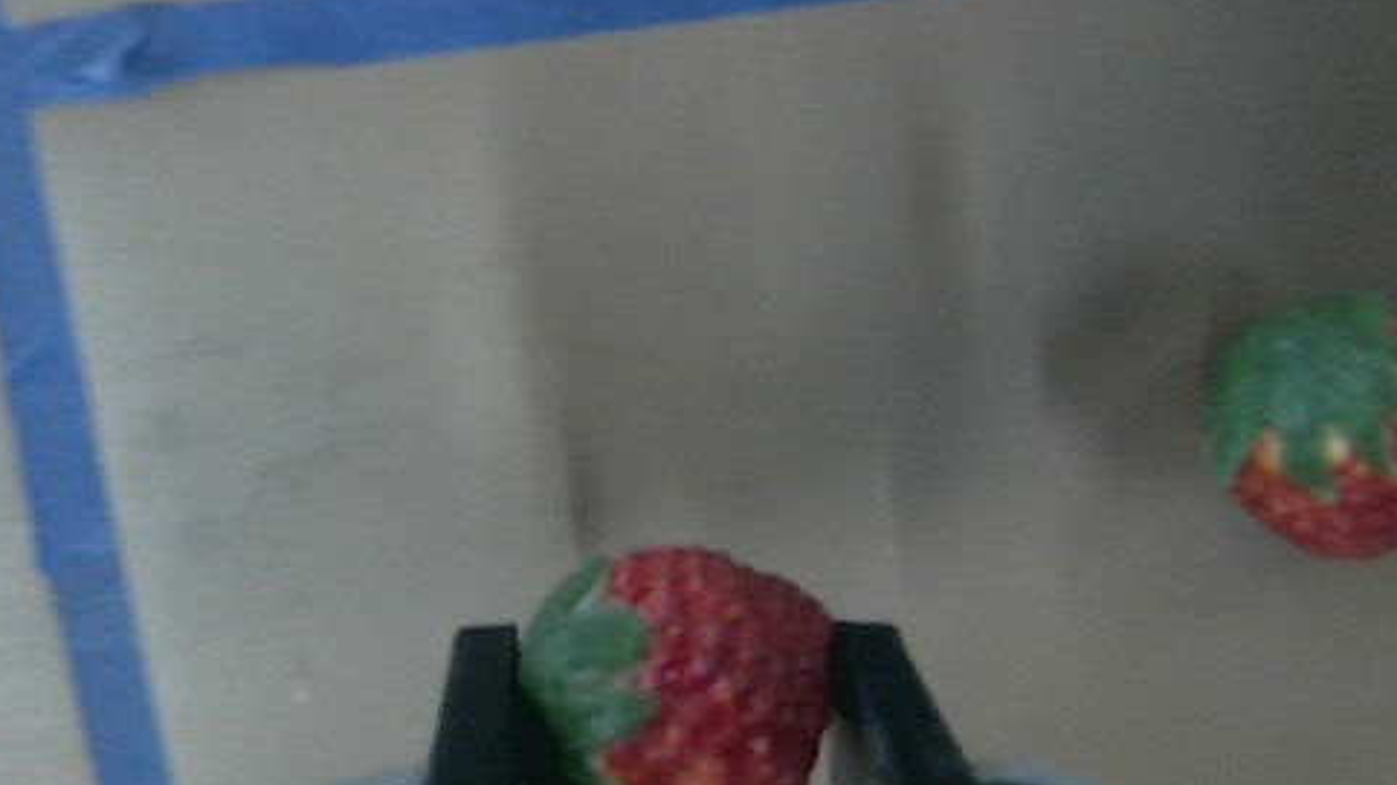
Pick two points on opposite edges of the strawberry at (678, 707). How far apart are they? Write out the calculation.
Real size ≈ 3.0 cm
Edge pixels: (533, 702), (828, 713)
Size in pixels = √((828 − 533)² + (713 − 702)²) = 295 px
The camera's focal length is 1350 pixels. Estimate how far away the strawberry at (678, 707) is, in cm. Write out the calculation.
Distance = focal length × real size ÷ size in pixels = 1350 × 3.0 ÷ 295 = 13.7 cm
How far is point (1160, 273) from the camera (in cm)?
17.7
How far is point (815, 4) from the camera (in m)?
0.166
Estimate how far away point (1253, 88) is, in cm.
17.2
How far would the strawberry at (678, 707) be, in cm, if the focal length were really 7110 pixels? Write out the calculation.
Distance = focal length × real size ÷ size in pixels = 7110 × 3.0 ÷ 295 = 72.3 cm
